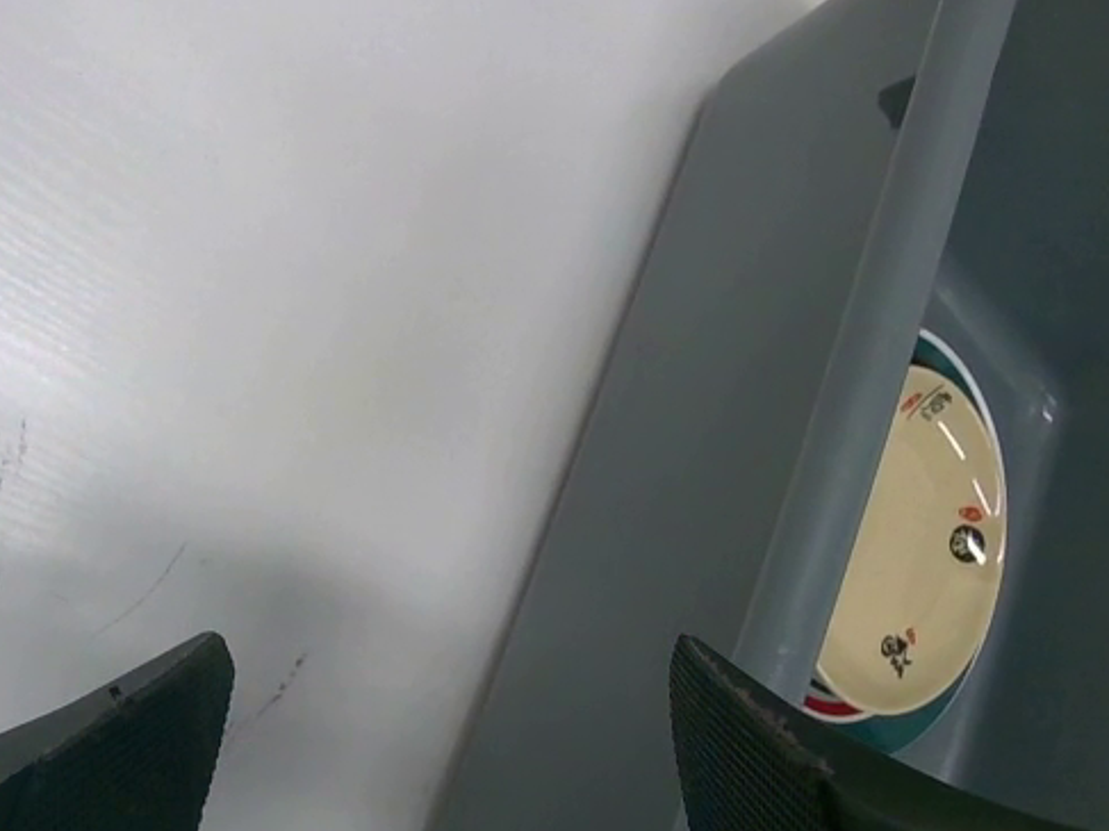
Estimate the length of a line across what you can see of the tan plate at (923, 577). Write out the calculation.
True size ≈ 14.5 cm
Edges: (882, 713), (975, 410)
Apparent size = √((975 - 882)² + (713 - 410)²) = 317 px
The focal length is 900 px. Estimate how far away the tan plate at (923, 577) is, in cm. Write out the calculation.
Depth = focal length × true size / apparent size = 900 × 14.5 / 317 = 41.2 cm
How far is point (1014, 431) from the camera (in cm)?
50.5
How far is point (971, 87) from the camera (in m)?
0.224
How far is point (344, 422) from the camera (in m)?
0.295
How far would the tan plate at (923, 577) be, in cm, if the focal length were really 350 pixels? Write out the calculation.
Depth = focal length × true size / apparent size = 350 × 14.5 / 317 = 16.0 cm
